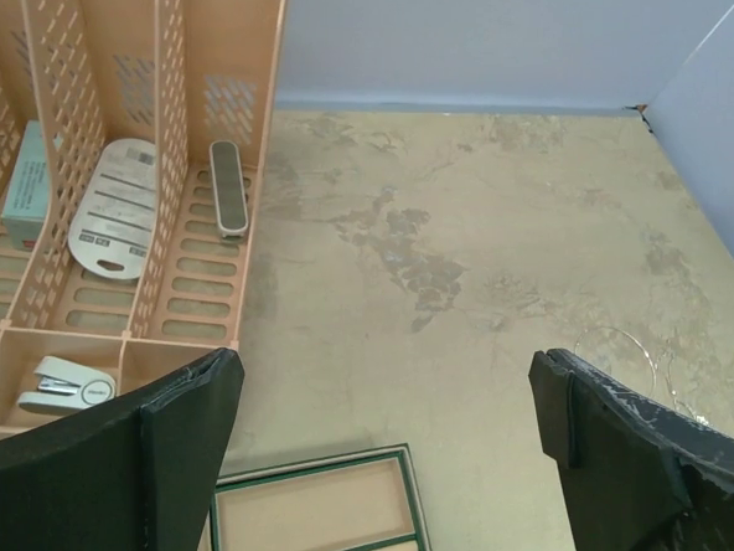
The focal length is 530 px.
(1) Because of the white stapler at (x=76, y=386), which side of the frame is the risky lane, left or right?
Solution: Left.
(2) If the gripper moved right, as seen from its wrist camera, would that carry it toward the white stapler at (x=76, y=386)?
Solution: No.
